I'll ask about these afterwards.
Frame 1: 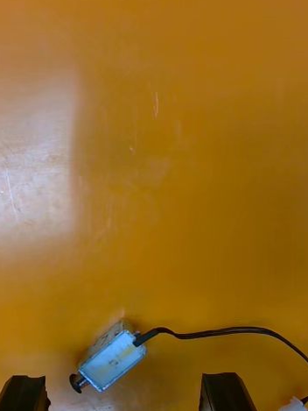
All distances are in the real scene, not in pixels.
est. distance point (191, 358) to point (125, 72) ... 4 inches
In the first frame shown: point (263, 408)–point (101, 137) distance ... 4 inches
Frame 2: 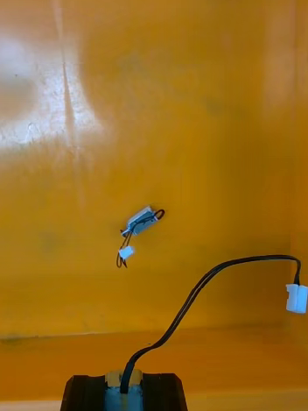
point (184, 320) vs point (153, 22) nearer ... point (153, 22)
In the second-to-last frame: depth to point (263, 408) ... 5 inches
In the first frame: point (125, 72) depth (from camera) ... 4 inches
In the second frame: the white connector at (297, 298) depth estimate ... 10 inches
